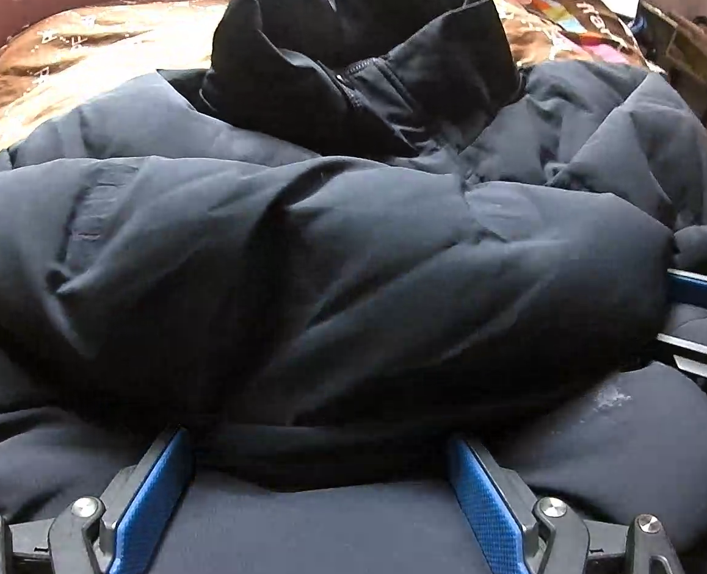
[request] Checking: how far is the surface at [244, 185] from my camera right now in cm?
[reply] 8.7
[request] So how far is the surface at [203, 94] from the surface at [442, 239] in cm?
[reply] 15.3
[request] What distance separates the surface at [122, 337] from the surface at [244, 185] in cm?
[reply] 4.9
[request] what is distance of the surface at [442, 239] to the camera
(Unit: cm)
[reply] 9.0
[request] Any idea how far the surface at [79, 91] is from the surface at [290, 79] in cm?
[reply] 20.0
[request] If I'm looking through this camera, how far away is the surface at [203, 94] in cm?
[reply] 16.7
[request] which of the surface at [122, 337] and the surface at [79, 91] does the camera see from farther away
[reply] surface at [79, 91]
[request] What's the depth of the surface at [163, 279] in this frame in cm?
[reply] 8.1
